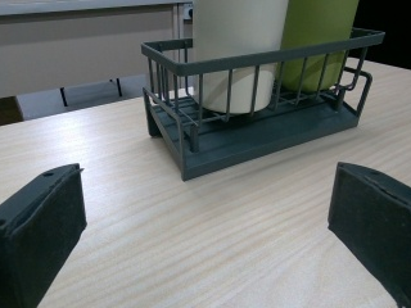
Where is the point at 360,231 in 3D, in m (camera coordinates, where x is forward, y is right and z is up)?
(0.083, 0.044, -0.022)

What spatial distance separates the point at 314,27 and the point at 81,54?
135.7 cm

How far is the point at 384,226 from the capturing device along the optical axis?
0.073 meters

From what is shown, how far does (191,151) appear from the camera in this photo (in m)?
0.262

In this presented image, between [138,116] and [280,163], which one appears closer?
[280,163]

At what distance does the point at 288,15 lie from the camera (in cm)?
28.9

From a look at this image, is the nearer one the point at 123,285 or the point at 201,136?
the point at 123,285

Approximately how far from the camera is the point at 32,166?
269 mm

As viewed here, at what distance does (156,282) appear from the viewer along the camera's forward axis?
0.168 metres

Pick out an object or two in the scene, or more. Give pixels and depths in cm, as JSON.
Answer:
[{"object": "basket", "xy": [260, 131], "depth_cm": 29.6}]

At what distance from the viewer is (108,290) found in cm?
16.3

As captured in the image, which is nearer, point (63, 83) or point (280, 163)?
point (280, 163)

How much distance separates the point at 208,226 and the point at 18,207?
159mm

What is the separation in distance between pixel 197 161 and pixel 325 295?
14.1cm

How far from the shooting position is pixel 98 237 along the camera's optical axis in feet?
0.641

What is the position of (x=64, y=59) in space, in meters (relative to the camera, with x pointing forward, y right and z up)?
(1.333, -0.699, 0.470)

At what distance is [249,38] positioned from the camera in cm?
22.7

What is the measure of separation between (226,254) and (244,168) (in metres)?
0.103
